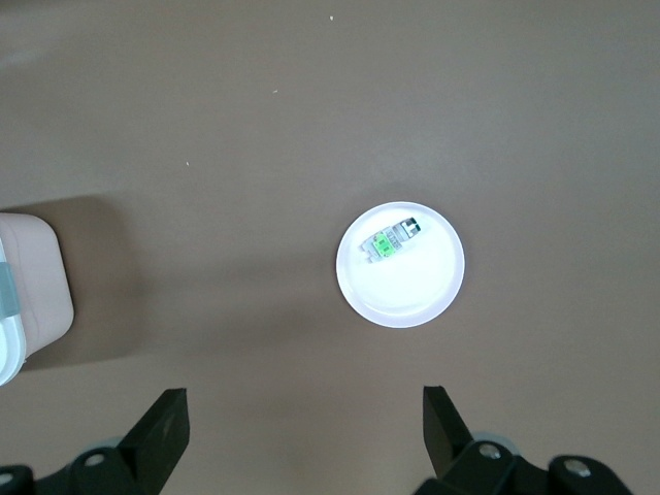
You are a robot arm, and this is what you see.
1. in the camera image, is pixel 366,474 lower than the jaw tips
Yes.
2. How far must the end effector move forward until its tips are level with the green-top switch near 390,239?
Close to 40.2 centimeters.
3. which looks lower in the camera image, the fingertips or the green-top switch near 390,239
The fingertips are lower in the camera image.
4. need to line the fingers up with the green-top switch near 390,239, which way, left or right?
Hmm, right.
